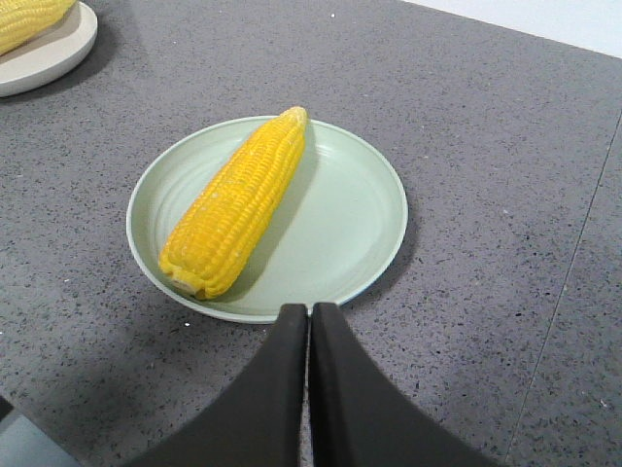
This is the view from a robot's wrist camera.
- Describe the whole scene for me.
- A yellow corn cob lies on a pale green plate, which sits on a dark grey speckled surface. Part of another yellow cob on a whitish plate shows in the top left corner. A dark gripper part reaches in from the bottom edge.
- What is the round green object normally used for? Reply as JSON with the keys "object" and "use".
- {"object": "plate", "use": "holding or serving food"}
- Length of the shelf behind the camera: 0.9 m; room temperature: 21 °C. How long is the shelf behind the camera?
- 0.9 m
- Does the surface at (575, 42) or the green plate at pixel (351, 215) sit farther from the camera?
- The surface at (575, 42).
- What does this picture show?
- It shows a yellow corn cob on a pale green plate on a dark speckled surface, with part of a second cob and plate in the corner.
